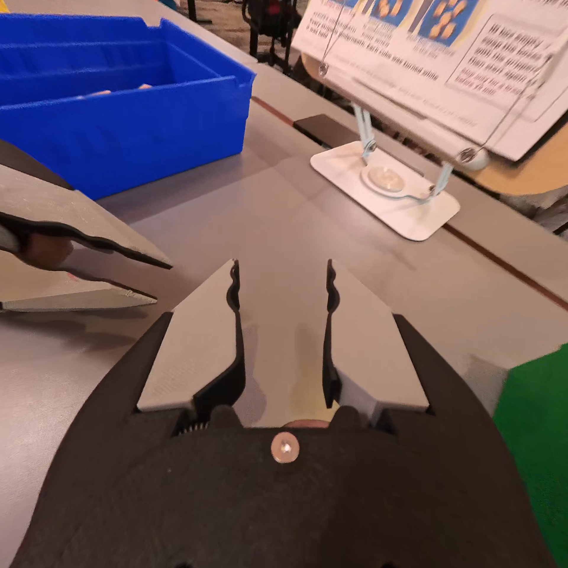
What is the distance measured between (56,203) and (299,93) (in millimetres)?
609

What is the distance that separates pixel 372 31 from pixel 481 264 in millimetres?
307

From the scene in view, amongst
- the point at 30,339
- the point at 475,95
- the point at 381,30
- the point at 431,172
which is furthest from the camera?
the point at 431,172

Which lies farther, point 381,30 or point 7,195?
point 381,30

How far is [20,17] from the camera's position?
271mm

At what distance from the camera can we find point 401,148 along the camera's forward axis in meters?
0.49

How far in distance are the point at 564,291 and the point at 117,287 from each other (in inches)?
20.29

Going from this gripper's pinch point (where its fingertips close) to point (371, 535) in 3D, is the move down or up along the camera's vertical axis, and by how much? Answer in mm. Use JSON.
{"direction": "down", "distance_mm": 56}

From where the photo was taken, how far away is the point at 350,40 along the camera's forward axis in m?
0.26

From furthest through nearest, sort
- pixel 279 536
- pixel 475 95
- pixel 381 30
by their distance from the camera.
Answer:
pixel 381 30 > pixel 475 95 > pixel 279 536

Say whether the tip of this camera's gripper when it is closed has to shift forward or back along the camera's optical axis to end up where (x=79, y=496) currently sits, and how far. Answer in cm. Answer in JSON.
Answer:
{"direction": "back", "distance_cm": 10.7}

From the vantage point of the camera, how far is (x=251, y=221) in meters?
0.30

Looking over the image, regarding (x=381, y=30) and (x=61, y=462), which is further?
(x=381, y=30)

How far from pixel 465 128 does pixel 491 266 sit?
20.4 cm

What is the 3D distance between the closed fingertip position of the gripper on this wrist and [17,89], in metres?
0.43

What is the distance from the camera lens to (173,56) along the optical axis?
1.247 ft

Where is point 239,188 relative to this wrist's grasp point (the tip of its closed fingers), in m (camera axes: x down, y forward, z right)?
(-0.119, 0.180, -0.062)

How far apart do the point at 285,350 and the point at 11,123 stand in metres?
0.28

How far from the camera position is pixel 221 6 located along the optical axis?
387.8 centimetres

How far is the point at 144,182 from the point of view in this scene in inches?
11.86

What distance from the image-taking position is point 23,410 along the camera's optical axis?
0.532 ft

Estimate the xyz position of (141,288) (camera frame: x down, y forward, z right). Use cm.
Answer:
(0.4, 22.6, -13.5)

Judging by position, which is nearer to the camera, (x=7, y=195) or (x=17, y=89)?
(x=7, y=195)

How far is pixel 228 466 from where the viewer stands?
47 millimetres

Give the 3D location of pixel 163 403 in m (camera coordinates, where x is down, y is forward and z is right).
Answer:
(0.031, 0.062, -0.031)

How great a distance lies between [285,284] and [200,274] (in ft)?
0.29

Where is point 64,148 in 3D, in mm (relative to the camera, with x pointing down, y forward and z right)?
(-123, 218, -201)
